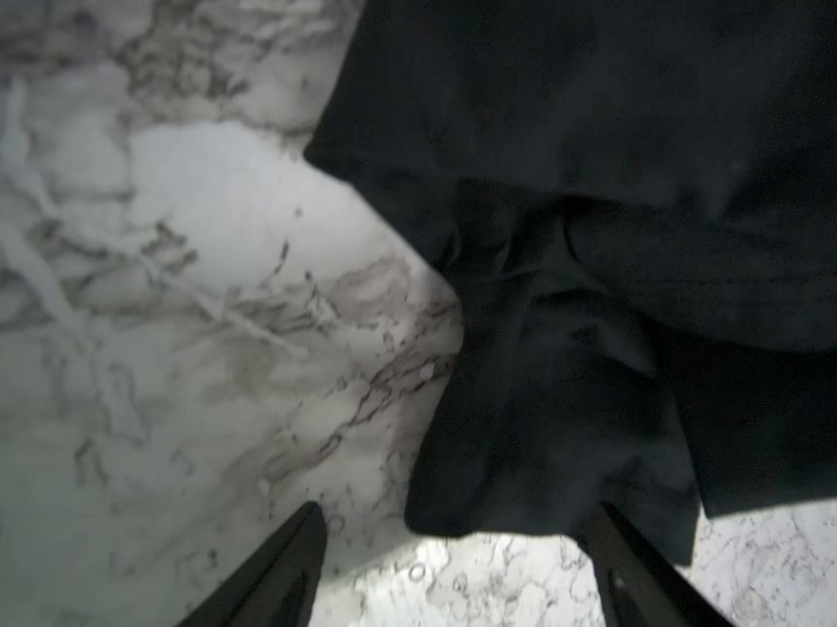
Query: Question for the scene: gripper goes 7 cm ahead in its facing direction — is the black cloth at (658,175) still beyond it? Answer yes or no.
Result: no
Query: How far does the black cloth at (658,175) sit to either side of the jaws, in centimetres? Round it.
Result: right: 5 cm
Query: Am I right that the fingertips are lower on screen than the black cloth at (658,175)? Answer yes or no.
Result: yes
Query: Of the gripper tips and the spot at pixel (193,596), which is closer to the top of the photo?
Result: the gripper tips
